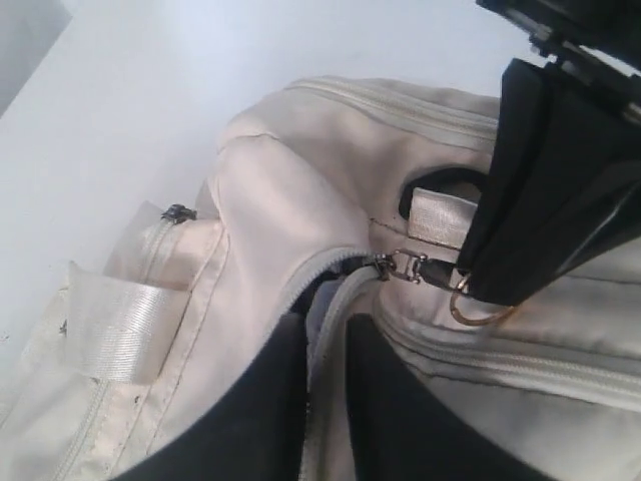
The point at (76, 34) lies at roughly 60.8 centimeters from the camera.
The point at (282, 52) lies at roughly 52.6 centimeters from the camera.
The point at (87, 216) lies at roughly 44.2 centimeters from the camera.
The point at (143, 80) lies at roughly 53.7 centimeters from the camera.
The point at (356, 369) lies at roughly 9.5 centimeters from the camera.
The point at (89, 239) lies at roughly 42.7 centimeters from the camera.
